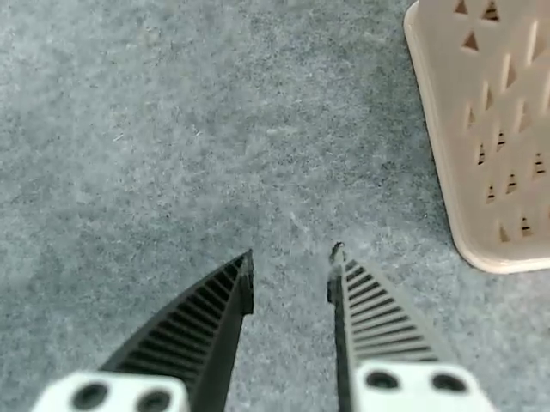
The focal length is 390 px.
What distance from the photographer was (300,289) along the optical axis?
17.7 centimetres

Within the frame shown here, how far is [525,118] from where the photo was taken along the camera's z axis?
4.78 inches

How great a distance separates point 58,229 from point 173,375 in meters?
0.14

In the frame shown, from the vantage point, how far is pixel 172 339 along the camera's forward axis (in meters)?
0.09

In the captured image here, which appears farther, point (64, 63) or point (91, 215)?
point (64, 63)

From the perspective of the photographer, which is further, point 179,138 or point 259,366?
point 179,138

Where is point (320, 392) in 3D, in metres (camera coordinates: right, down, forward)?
(0.020, 0.080, 0.166)

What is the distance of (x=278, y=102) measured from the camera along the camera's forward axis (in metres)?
0.20

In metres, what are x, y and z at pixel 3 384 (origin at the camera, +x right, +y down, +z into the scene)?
(-0.124, 0.082, 0.176)

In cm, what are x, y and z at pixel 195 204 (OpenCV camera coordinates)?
(-3.8, 0.0, 19.0)

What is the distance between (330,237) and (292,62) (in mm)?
94

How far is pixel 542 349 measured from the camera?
16.4cm

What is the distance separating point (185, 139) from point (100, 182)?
47mm

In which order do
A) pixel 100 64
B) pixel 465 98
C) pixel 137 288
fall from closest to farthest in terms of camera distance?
pixel 465 98
pixel 137 288
pixel 100 64

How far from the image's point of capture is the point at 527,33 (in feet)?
0.37

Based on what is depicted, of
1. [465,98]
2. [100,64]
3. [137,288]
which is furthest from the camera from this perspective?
[100,64]

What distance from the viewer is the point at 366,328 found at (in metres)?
0.08

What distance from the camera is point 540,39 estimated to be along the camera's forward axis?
109 millimetres

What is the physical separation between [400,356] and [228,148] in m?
0.14

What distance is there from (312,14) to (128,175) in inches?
5.09

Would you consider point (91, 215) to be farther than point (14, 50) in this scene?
No

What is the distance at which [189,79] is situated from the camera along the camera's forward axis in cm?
20.6
